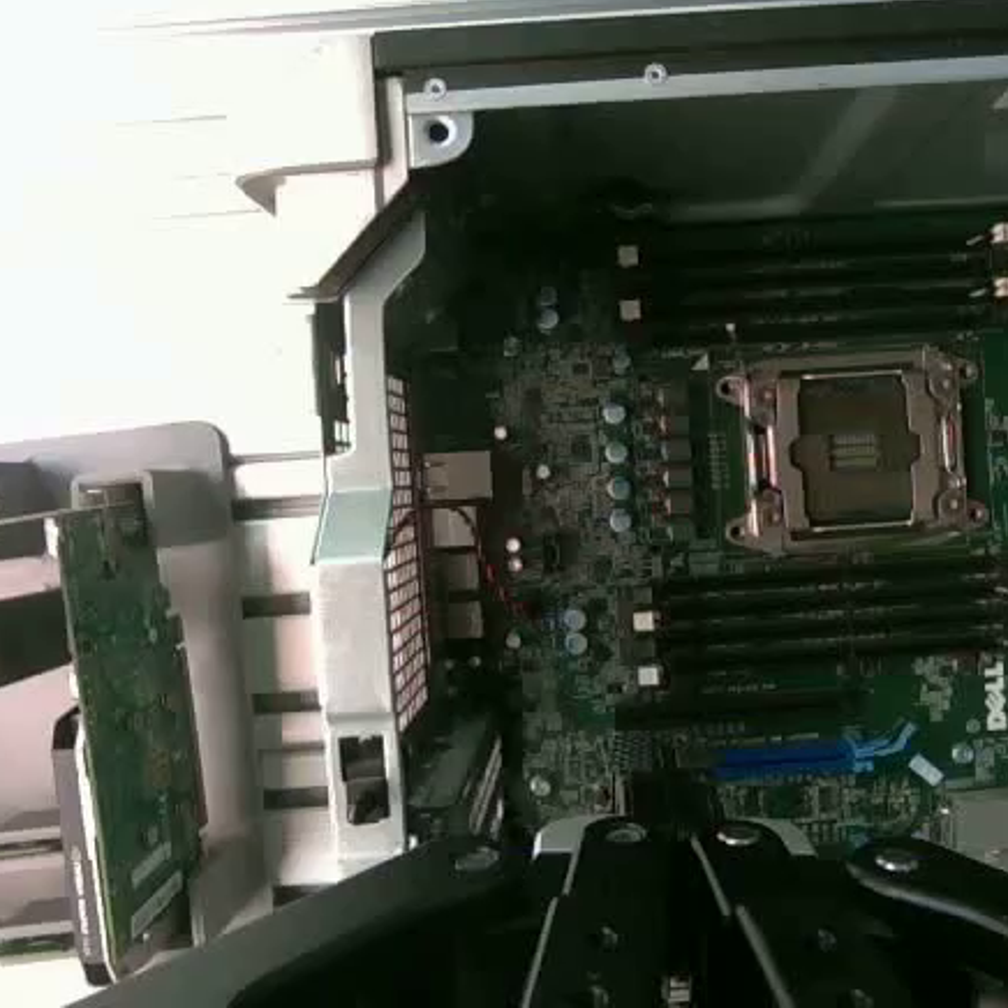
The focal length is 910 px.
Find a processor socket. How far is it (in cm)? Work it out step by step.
Position in the image: (854, 451)
Edges: (744, 459), (961, 441)
Size in the image = sqrt((961 - 744)**2 + (459 - 441)**2) = 218 px
Real size ~ 8.4 cm
Distance from the camera = focal length * real size / size in the image = 910 * 8.4 / 218 = 35.1 cm
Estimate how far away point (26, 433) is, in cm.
36.8
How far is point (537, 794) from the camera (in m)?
0.35
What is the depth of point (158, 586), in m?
0.34
